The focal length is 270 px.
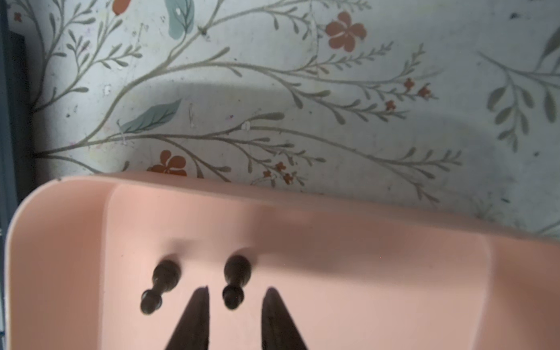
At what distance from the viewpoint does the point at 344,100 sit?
114 mm

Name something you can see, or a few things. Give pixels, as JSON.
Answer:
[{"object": "pink tray", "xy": [281, 190]}]

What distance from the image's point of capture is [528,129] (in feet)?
0.401

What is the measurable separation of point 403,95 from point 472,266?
73 mm

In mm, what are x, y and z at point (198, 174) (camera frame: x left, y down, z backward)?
(37, 0, -115)

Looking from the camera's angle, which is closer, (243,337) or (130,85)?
(130,85)

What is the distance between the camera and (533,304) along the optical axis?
0.119 metres

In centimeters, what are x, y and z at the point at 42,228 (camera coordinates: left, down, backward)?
(8.1, 1.7, -8.2)

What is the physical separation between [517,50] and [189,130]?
13.2 cm

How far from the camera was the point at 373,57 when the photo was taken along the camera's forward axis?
111 millimetres

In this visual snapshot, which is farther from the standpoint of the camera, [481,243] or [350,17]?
[481,243]

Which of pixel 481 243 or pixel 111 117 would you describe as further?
pixel 481 243

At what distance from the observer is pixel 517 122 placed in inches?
4.77

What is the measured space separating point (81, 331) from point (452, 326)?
161 mm

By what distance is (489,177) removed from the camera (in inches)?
4.92

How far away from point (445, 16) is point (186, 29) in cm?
10.2

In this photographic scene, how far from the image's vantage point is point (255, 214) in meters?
0.118

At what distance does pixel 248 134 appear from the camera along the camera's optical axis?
0.113m
